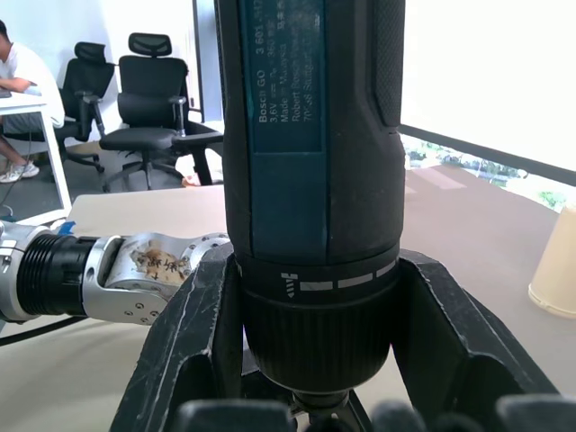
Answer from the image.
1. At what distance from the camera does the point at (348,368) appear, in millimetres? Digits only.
79
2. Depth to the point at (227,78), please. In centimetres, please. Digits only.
6.7
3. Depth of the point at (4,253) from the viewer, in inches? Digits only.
9.0
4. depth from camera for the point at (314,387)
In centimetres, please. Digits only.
8.1
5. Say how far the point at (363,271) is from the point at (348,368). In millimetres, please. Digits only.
25
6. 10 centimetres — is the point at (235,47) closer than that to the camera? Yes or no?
Yes
